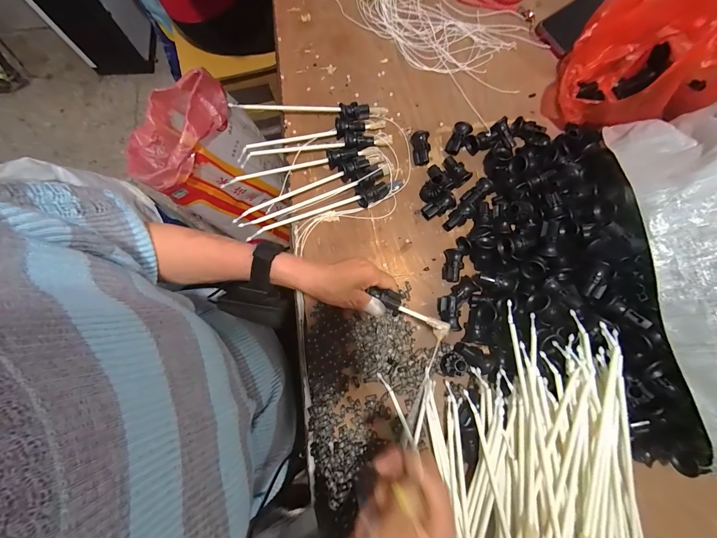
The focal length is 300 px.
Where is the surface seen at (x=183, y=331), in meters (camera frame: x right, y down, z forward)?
(-0.136, 0.048, 0.236)

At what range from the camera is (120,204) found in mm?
295

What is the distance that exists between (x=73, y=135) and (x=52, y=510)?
1649 millimetres

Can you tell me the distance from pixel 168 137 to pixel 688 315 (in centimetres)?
98.9

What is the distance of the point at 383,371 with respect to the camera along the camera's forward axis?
1.358 ft

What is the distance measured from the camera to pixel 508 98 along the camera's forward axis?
1.695 ft

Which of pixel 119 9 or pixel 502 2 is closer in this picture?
pixel 502 2

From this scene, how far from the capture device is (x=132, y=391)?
184mm

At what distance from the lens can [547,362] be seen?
1.177ft

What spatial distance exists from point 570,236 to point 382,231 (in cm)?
26.1

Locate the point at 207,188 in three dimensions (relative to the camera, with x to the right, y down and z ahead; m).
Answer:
(-0.356, -0.191, 0.719)

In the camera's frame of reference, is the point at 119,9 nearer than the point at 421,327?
No

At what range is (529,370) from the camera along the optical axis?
0.36 metres

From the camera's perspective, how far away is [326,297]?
34.2cm

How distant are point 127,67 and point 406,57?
1296 mm

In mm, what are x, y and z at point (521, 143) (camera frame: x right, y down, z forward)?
(266, -205, 497)

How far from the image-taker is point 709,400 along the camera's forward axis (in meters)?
0.31

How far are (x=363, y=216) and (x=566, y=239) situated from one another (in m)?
0.29

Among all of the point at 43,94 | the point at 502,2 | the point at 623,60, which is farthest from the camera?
the point at 43,94

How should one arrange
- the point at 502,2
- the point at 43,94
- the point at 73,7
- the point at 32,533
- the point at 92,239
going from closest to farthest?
1. the point at 32,533
2. the point at 92,239
3. the point at 502,2
4. the point at 73,7
5. the point at 43,94

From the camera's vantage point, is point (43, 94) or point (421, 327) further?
point (43, 94)

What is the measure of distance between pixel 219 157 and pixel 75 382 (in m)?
0.66

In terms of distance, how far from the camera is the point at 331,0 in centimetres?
55.2
